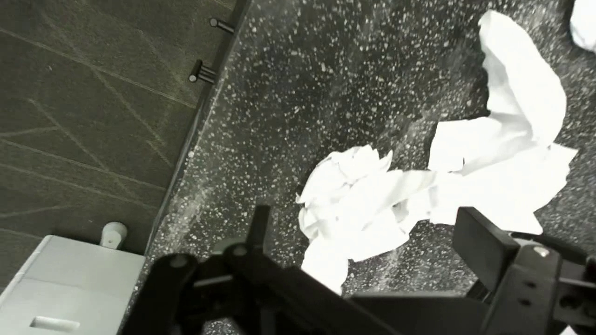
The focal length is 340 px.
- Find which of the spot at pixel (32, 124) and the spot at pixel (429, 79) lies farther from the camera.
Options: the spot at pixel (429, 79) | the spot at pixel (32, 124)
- the spot at pixel (32, 124)
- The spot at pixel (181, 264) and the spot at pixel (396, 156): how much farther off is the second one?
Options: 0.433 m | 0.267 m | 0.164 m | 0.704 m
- 0.164 m
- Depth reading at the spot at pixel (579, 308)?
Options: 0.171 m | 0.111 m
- 0.111 m
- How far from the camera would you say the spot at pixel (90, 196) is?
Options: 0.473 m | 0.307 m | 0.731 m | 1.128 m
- 1.128 m
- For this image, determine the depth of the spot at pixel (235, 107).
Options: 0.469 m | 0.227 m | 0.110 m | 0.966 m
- 0.227 m
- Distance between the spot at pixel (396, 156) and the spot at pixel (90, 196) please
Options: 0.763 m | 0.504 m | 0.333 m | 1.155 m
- 1.155 m
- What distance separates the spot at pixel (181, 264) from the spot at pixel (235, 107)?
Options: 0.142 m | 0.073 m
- 0.142 m
